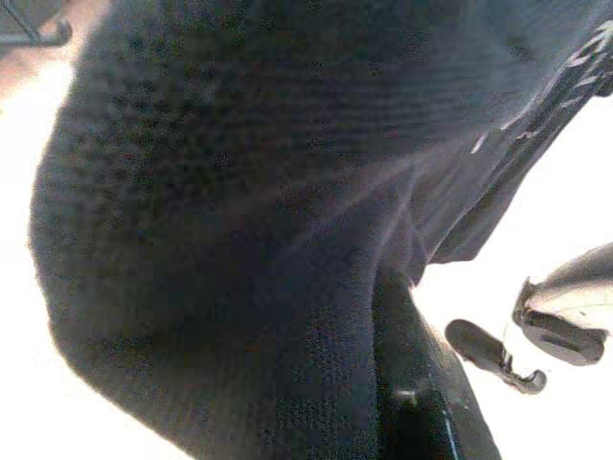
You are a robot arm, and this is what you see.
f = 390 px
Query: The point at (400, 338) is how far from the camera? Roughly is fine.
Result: 64 millimetres.
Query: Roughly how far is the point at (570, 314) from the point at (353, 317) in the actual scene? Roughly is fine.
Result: 438 millimetres.
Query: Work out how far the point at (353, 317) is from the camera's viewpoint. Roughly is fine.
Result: 63 millimetres.
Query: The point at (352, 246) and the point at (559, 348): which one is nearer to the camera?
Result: The point at (352, 246).
